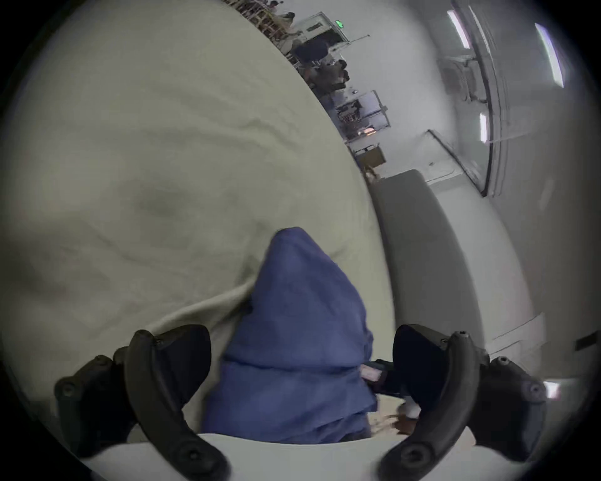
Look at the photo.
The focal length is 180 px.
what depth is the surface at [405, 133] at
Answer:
578.0 centimetres
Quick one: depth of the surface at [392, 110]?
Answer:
511.9 centimetres
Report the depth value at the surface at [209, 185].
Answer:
13.2 centimetres
